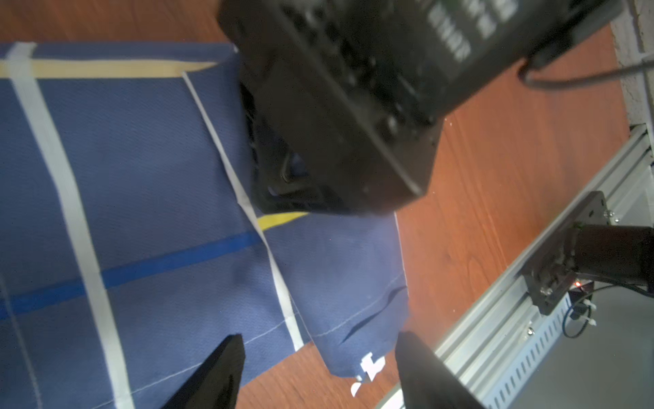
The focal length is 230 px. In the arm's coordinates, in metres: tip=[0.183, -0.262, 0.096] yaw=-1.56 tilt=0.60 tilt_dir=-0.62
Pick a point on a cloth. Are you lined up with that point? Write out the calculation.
Cloth: pixel (141, 177)
Going straight down, the gripper lands at: (283, 280)
Offset right in the picture ≈ -0.084 m
Offset up in the picture ≈ 0.069 m
Picture right, in the arm's axes = (cos(yaw), sin(yaw)) = (cos(-1.56), sin(-1.56)) = (0.011, -1.000)
Picture up, in the arm's axes = (-sin(yaw), cos(yaw)) = (1.000, 0.011)
Move = offset right × picture right + offset up × picture up = -0.084 × (0.011, -1.000) + 0.069 × (1.000, 0.011) = (0.068, 0.085) m
Target = tip + move = (0.183, -0.262) + (0.068, 0.085) = (0.251, -0.177) m
Length of the move = √(0.068² + 0.085²) = 0.109 m
Lined up (within 0.02 m)? 0.109 ≥ 0.02, so no
